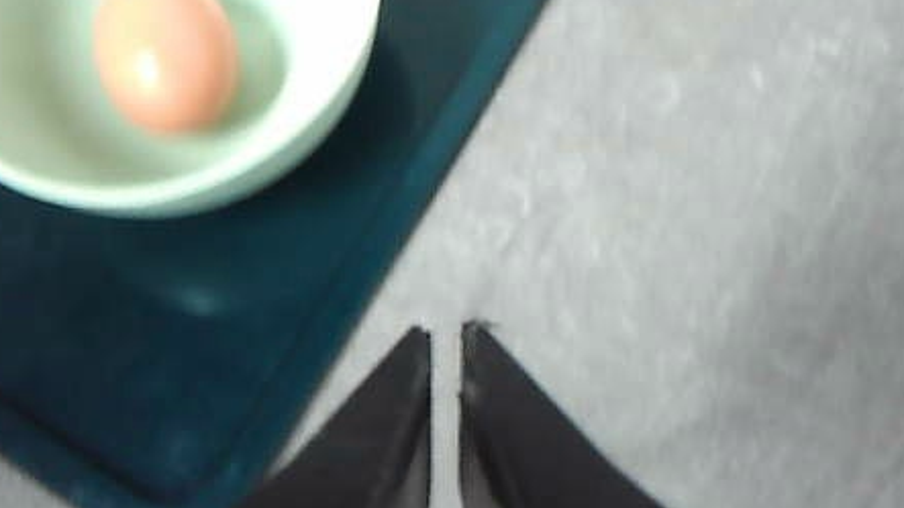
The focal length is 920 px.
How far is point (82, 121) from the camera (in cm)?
28.5
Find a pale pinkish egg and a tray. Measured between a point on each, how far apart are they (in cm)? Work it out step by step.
Pale pinkish egg: pixel (166, 43), depth ≈ 27.1 cm
Tray: pixel (137, 362), depth ≈ 27.9 cm
Difference in the image plane ≈ 9.6 cm
Depth difference = 27.9 − 27.1 = 0.8 cm
Straight-line distance = √(difference in the image plane² + depth difference²) = √(9.6² + 0.8²) = 9.6 cm
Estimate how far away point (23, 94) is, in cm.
27.3
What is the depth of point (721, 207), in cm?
29.2
